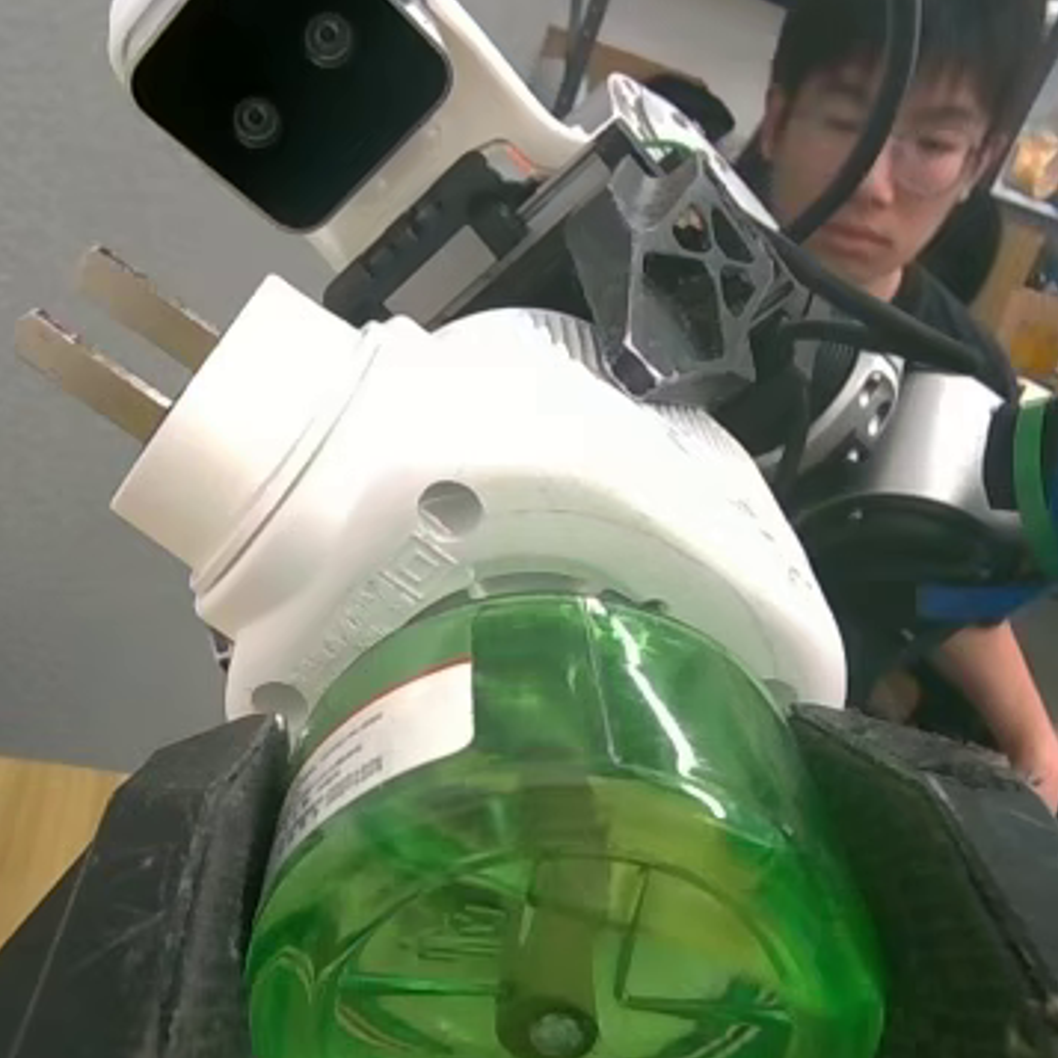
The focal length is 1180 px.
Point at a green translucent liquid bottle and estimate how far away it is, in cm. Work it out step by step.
Pixel: (570, 994)
Edges: (259, 912), (863, 912)
Size in pixels = 863 - 259 = 604 px
True size ≈ 4.0 cm
Distance = focal length * true size / size in pixels = 1180 * 4.0 / 604 = 7.8 cm
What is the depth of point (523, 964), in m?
0.079
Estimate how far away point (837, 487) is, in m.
0.318
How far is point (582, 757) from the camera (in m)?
0.075
